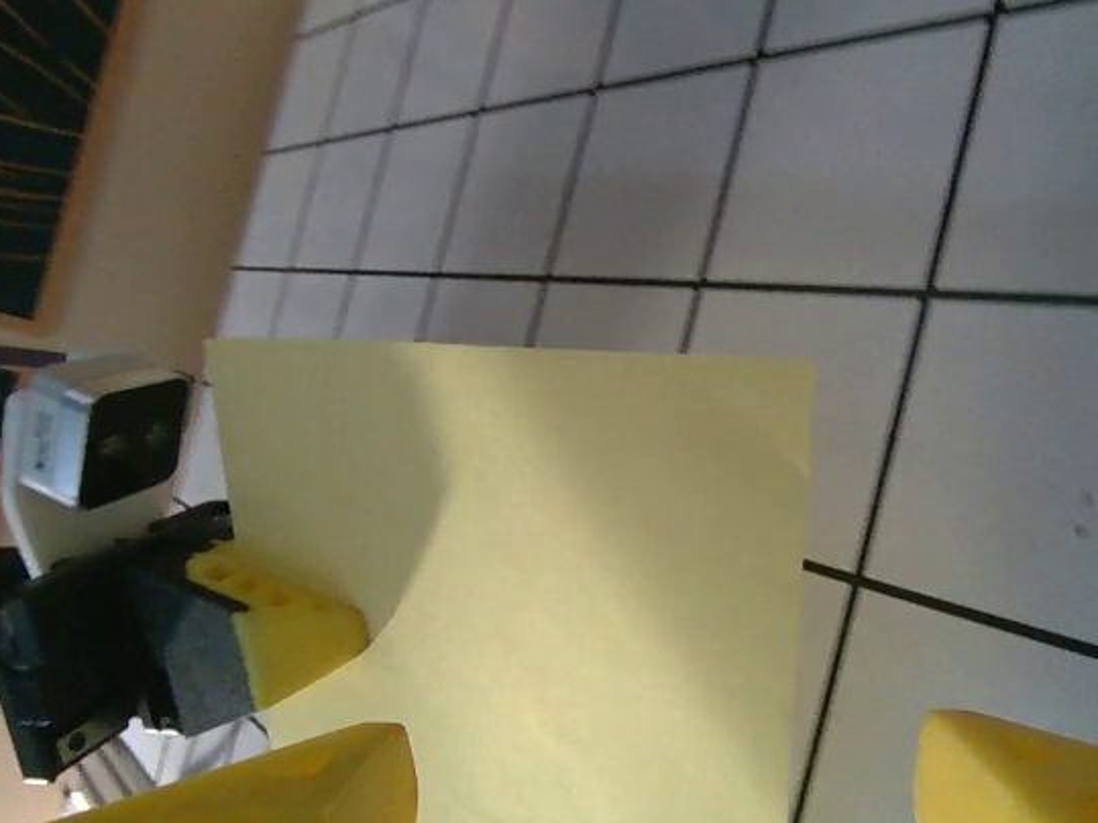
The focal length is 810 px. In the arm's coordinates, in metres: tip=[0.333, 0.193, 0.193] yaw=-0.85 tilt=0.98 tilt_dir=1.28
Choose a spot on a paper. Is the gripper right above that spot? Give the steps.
Paper: pixel (563, 534)
Spot straight below the gripper: (1055, 730)
Error right in the image ≈ -0.093 m
Error up in the image ≈ 0.054 m
Image right, in the arm's axes = (cos(yaw), sin(yaw)) = (cos(-0.85), sin(-0.85)) = (0.660, -0.751)
Image up, in the arm's axes = (-sin(yaw), cos(yaw)) = (0.751, 0.660)
Move = error right · image right + error up · image up = -0.093 · (0.660, -0.751) + 0.054 · (0.751, 0.660) = (-0.021, 0.105) m
Goal = tip + move = (0.333, 0.193) + (-0.021, 0.105) = (0.312, 0.298) m
Distance to move = √((-0.021)² + 0.105²) = 0.107 m
Lined up (within 0.02 m)? 0.107 ≥ 0.02, so no
